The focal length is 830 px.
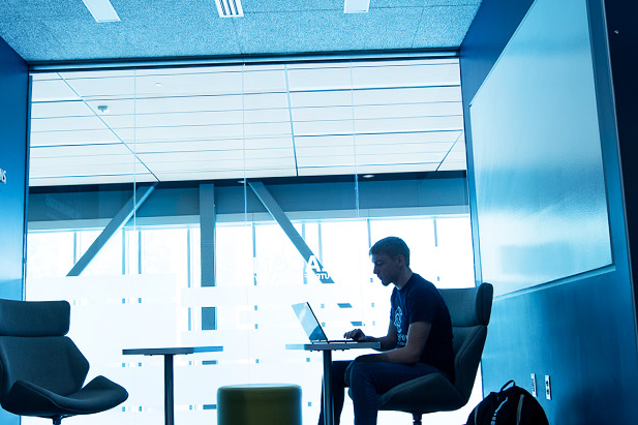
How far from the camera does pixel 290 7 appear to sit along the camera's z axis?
5.74 m

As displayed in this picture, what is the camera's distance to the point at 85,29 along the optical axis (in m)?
5.86

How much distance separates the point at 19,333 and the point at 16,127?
1.86 m

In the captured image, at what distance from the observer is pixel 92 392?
16.4 feet

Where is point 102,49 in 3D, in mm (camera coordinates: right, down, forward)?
(-1676, -1267, 6279)

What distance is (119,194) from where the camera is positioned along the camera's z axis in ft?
21.0

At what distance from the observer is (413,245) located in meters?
6.39

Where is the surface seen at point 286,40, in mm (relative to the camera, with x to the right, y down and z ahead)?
(-255, -1304, 6335)

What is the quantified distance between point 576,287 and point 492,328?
1.87 meters

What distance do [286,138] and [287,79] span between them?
1.58ft

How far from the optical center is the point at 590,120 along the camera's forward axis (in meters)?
3.79

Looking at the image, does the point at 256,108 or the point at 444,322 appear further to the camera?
the point at 256,108

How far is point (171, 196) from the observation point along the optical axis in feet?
21.3

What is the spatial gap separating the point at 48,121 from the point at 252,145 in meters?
1.68

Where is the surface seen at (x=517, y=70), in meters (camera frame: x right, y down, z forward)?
(1.13, -0.82, 4.99)

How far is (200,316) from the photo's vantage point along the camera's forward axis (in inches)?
245

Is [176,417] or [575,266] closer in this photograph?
[575,266]

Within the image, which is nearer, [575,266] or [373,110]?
[575,266]

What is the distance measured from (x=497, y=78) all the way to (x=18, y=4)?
3192mm

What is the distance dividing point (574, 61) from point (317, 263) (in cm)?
286

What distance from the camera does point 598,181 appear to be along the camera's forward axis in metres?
3.72

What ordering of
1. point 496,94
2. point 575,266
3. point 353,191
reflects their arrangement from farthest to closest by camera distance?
point 353,191 → point 496,94 → point 575,266

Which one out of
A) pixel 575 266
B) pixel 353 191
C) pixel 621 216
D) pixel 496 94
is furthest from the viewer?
pixel 353 191
